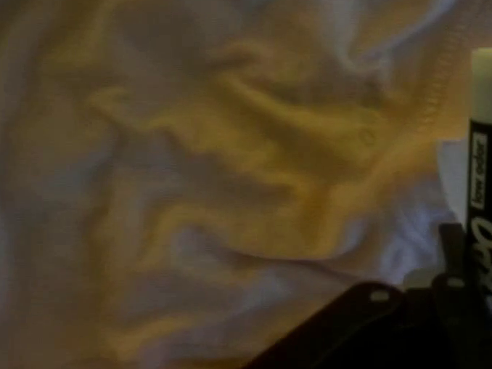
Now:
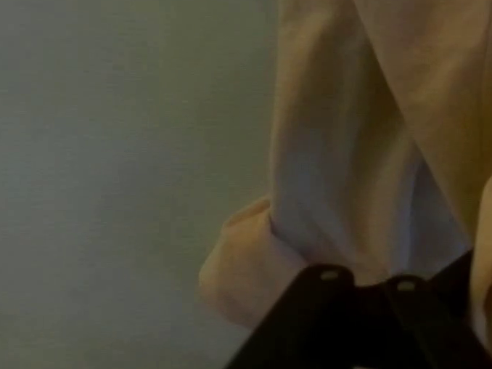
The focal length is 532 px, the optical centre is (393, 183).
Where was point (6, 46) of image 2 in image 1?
out of view
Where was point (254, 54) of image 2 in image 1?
out of view
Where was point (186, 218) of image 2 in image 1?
out of view
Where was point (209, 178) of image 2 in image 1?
out of view
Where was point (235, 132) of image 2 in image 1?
out of view
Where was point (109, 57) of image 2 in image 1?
out of view
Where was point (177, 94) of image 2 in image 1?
out of view
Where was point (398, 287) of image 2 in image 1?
on the gripper
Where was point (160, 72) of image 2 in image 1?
out of view
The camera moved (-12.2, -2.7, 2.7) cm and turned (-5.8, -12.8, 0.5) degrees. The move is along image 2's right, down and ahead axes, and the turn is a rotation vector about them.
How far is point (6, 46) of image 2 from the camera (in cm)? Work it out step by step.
In image 1: out of view, so can't triangulate
Estimated depth: about 26.9 cm
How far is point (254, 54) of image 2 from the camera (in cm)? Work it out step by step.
In image 1: out of view, so can't triangulate
Estimated depth: about 23.6 cm
